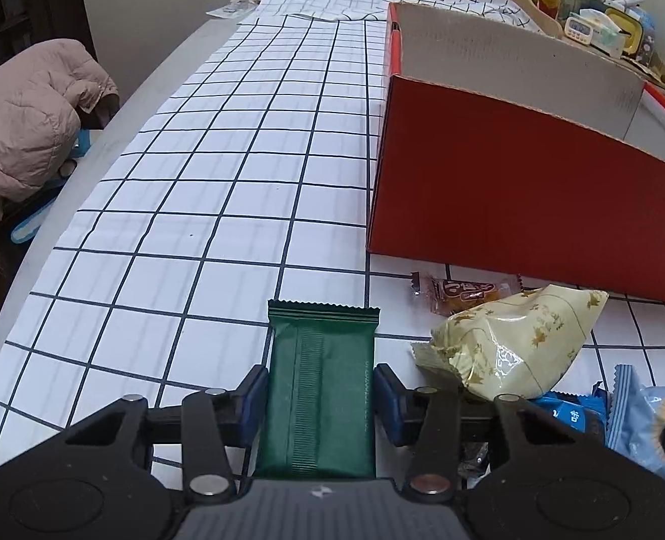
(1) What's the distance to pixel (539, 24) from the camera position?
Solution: 70.0cm
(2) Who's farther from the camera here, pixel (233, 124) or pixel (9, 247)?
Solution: pixel (9, 247)
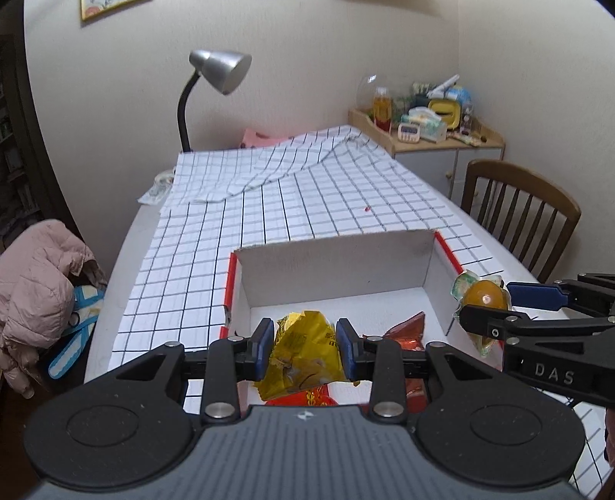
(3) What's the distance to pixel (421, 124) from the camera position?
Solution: 91.0cm
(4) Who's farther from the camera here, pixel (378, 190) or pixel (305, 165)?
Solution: pixel (305, 165)
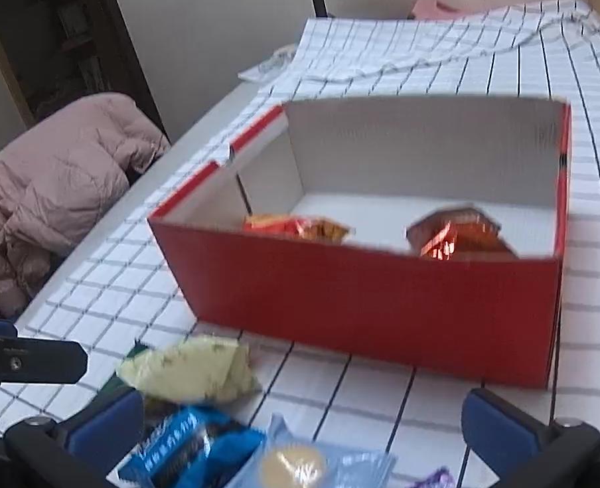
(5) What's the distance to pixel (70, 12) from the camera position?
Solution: 295.1cm
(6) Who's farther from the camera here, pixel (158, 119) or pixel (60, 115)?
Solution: pixel (158, 119)
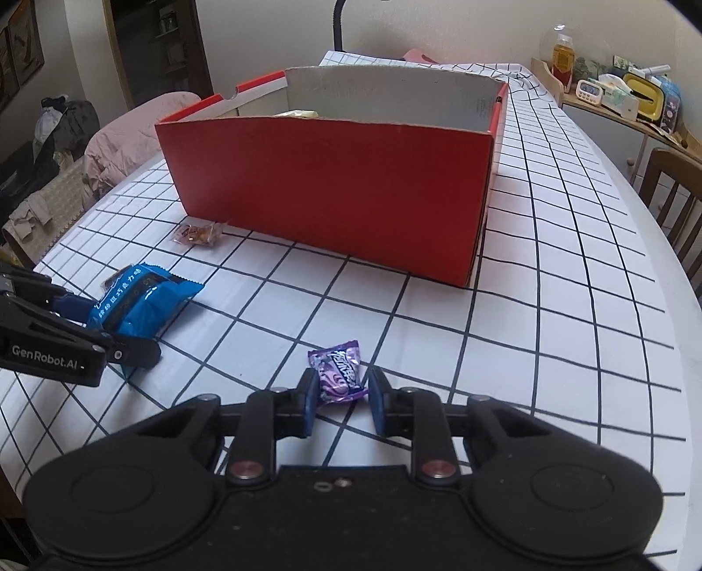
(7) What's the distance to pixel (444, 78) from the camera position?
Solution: 28.3cm
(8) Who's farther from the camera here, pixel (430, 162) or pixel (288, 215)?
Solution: pixel (288, 215)
